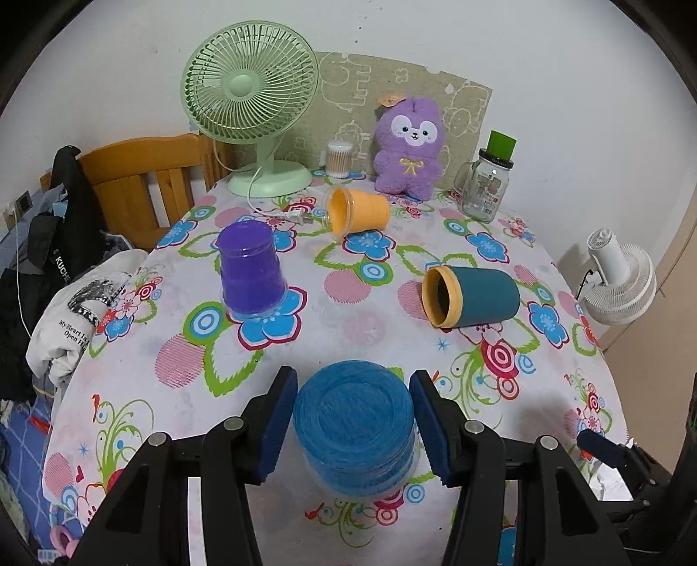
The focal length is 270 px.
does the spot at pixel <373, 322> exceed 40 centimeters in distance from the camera No.
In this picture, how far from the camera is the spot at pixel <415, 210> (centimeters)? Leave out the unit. 46.6
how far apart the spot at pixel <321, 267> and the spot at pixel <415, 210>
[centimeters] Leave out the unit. 24.6
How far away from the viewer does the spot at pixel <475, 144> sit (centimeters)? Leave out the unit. 49.0
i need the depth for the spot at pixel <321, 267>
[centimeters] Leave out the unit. 32.5
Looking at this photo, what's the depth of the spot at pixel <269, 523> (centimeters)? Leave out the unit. 13.7
